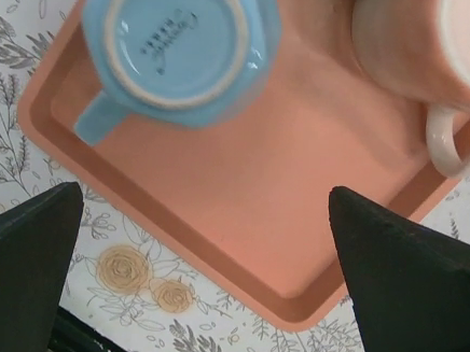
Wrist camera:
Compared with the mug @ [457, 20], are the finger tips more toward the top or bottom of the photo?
Bottom.
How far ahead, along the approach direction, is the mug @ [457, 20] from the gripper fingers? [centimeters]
5.1 centimeters.
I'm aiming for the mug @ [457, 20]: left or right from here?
Right.
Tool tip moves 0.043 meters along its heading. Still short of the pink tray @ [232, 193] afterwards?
Yes.
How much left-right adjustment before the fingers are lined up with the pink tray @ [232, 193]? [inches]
Right 0.6 inches.
